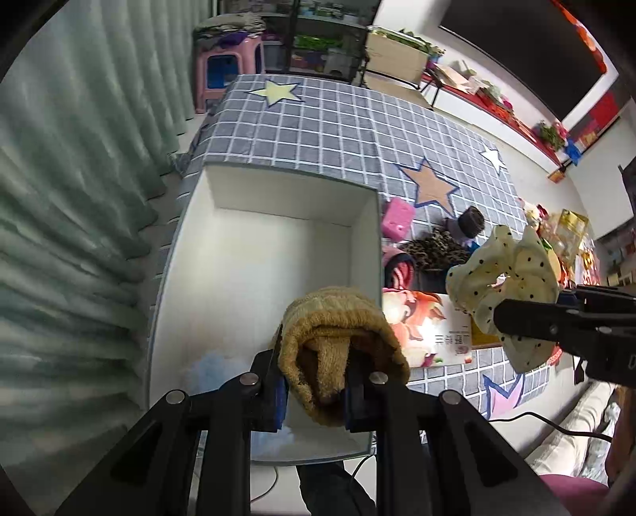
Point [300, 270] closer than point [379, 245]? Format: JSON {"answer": false}
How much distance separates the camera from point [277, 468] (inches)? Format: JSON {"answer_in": 25.3}
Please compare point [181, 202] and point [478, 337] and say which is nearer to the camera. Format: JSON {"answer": "point [478, 337]"}
